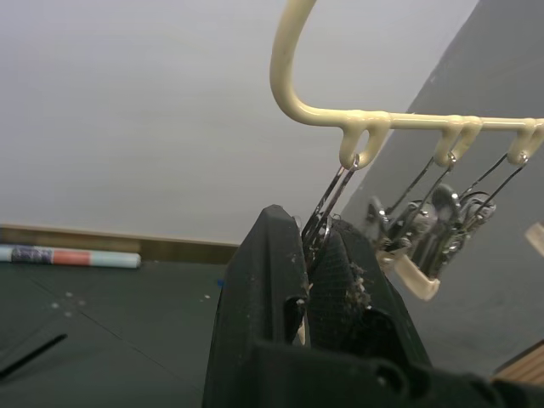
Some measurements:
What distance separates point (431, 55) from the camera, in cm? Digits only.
88.6
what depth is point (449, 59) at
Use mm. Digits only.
845
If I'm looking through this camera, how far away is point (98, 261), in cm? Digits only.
95.0
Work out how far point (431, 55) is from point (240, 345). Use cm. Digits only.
102.7
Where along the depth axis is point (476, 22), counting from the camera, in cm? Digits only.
78.7
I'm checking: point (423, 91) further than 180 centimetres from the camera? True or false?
false
